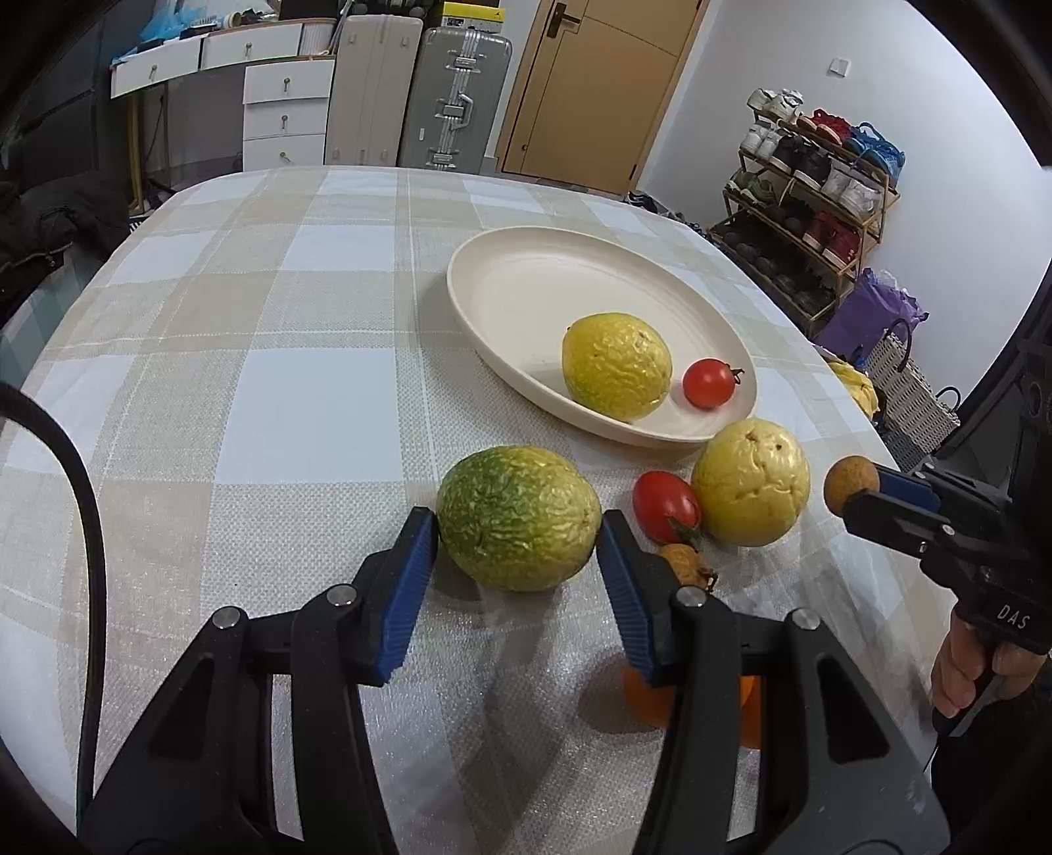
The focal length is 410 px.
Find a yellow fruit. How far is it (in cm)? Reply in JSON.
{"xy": [616, 366], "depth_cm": 16.1}
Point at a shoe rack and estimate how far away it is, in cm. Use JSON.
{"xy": [810, 196], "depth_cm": 107.5}
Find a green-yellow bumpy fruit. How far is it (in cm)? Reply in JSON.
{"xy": [519, 517], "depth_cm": 10.2}
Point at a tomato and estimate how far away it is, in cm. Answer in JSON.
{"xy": [707, 385], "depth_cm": 20.5}
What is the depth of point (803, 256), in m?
1.240
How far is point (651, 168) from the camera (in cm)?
204.3
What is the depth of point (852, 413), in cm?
30.2
